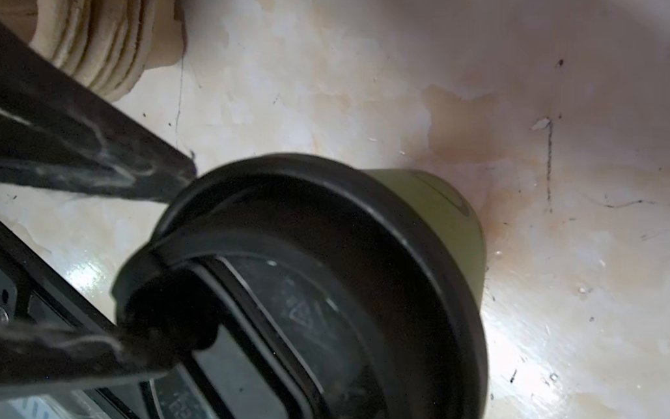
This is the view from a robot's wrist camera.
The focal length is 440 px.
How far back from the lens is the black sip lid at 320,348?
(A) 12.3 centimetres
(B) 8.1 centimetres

(B) 8.1 centimetres

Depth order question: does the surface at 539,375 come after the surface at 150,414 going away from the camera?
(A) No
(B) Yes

(B) Yes

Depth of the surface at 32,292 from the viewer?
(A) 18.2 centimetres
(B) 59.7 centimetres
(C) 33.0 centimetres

(C) 33.0 centimetres

